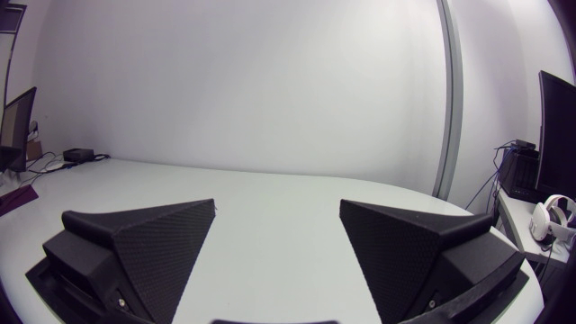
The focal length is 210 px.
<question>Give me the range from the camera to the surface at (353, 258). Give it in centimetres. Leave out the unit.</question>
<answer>31.3</answer>
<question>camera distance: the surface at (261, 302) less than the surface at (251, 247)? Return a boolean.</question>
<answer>true</answer>
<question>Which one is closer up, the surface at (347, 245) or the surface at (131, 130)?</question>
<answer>surface at (347, 245)</answer>
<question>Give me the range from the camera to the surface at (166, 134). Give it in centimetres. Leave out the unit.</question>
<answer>80.4</answer>
